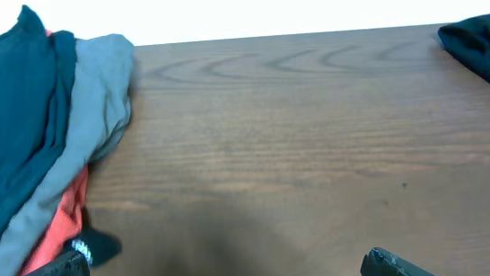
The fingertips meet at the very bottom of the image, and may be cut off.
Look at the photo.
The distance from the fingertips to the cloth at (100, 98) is 327 millimeters.
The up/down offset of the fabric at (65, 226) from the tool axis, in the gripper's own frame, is 92 millimeters down.
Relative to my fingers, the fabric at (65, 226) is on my left.
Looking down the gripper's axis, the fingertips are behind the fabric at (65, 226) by 135 millimeters.
